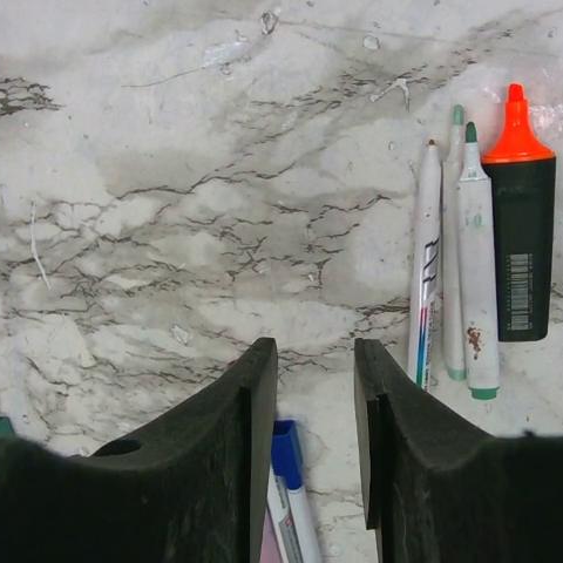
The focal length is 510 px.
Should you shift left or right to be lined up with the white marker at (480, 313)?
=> right
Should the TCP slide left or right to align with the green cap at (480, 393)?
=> right
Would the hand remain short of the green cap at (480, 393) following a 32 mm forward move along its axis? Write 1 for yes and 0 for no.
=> 0
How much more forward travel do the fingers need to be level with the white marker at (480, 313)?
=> around 39 mm
